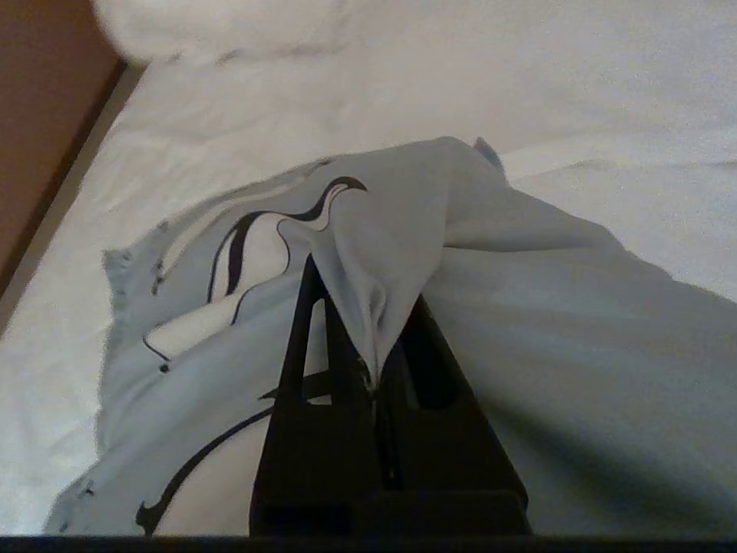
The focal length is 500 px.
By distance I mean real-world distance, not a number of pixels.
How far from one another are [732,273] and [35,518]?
0.792 metres

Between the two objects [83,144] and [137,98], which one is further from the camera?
[83,144]

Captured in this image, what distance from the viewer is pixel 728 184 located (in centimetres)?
62.5

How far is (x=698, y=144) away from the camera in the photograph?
618 millimetres

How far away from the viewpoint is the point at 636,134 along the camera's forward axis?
62.0cm

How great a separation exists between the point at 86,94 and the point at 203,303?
6.467 ft

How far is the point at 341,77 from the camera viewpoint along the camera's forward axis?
702mm

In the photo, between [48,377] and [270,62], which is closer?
[48,377]

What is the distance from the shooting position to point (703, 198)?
62.0 cm

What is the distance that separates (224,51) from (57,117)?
46.13 inches

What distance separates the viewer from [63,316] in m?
0.655

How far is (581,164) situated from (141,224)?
617 mm

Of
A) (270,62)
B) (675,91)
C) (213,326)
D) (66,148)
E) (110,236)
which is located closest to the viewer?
(213,326)

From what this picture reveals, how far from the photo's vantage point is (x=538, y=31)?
0.596 m

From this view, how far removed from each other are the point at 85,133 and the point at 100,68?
0.270 metres

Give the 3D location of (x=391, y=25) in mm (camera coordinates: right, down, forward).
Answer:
(29, -330, 658)

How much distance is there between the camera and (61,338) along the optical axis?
63.5cm

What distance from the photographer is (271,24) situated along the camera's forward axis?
77.4 cm

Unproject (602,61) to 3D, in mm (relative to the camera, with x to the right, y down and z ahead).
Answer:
(263, -243, 588)

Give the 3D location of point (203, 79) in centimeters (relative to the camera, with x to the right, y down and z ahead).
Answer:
(-30.9, -36.9, 90.4)

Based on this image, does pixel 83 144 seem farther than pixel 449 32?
Yes

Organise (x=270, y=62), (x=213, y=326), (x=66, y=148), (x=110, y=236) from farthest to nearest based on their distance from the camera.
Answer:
1. (x=66, y=148)
2. (x=270, y=62)
3. (x=110, y=236)
4. (x=213, y=326)
